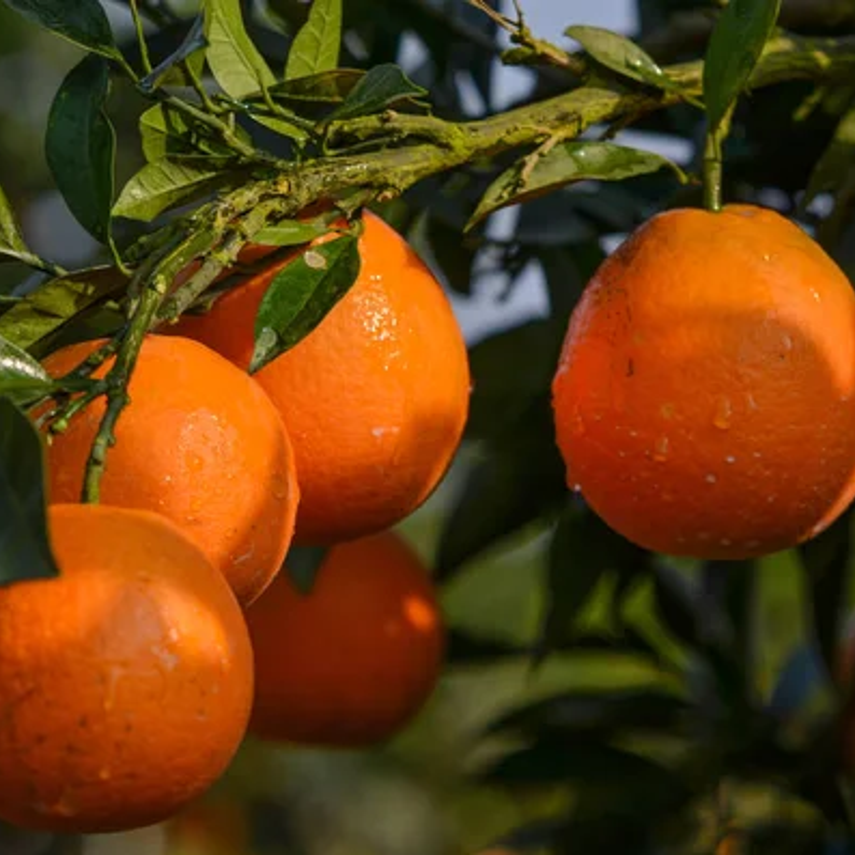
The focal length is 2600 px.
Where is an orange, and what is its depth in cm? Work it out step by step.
Position in the image: (720, 386)
Edge pixels: (716, 558), (729, 205)
Size in pixels = sqrt((729 - 716)^2 + (558 - 205)^2) = 353 px
True size: about 8.4 cm
Depth = focal length * true size / size in pixels = 2600 * 8.4 / 353 = 61.9 cm
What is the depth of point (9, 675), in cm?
52.9
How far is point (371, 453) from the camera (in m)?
0.629
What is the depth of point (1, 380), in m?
0.548
